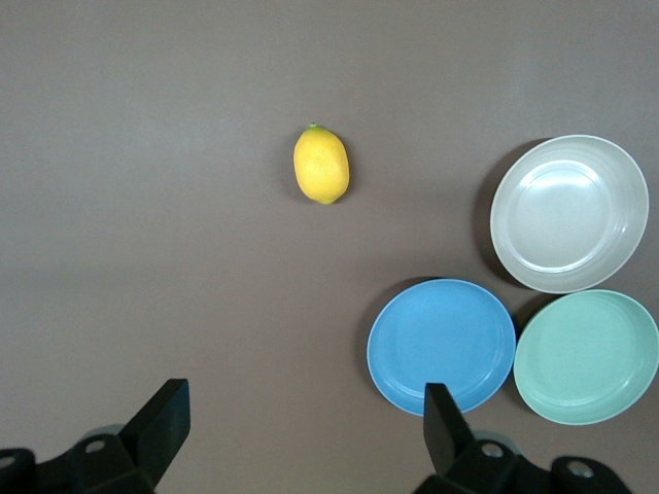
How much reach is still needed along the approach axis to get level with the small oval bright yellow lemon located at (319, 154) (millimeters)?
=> 287 mm
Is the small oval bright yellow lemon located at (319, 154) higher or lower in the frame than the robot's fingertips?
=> higher
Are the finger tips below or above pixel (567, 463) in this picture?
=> above
